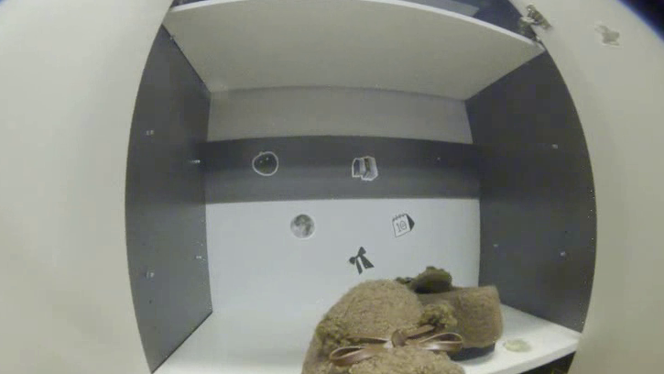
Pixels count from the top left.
The brown fuzzy slipper at (388,347) has a depth from the camera of five inches.
The range from the camera to point (253,155) is nineteen inches.
The range from the camera to point (306,301) is eighteen inches.
